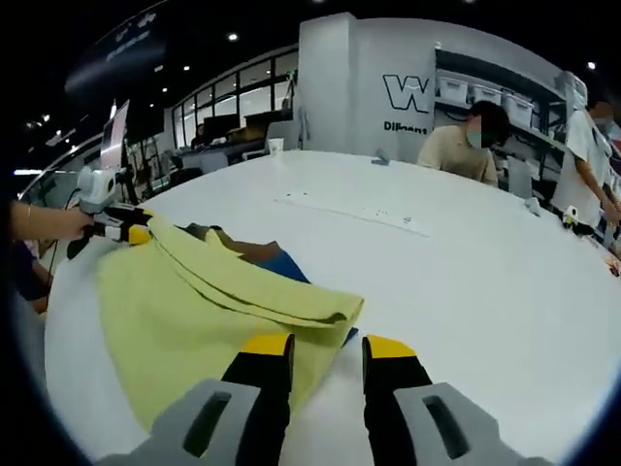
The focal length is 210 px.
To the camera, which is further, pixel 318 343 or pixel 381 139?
pixel 381 139

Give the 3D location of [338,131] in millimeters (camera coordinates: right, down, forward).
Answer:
(206, -1326, 2191)

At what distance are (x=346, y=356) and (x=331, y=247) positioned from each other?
0.464 feet

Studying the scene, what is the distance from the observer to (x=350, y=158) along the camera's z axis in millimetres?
762

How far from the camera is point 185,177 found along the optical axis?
2037 millimetres

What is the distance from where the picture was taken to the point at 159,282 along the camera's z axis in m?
0.177

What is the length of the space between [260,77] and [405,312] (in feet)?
14.589

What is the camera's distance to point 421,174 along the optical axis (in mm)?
601

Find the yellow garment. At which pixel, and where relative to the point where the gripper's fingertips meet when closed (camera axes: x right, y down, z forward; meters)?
[195,311], offset (-0.118, 0.003, 0.018)

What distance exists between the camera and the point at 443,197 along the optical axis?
0.416m

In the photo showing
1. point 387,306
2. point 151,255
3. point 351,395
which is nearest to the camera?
point 351,395

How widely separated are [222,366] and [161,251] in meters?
0.203

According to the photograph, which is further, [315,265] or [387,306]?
[315,265]

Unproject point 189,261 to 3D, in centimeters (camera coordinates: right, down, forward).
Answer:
(-14.7, 2.1, 19.6)

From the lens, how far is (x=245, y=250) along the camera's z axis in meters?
0.231

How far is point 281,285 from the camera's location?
0.160 meters

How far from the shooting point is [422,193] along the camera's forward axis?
1.401 ft

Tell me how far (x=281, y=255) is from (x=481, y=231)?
335mm
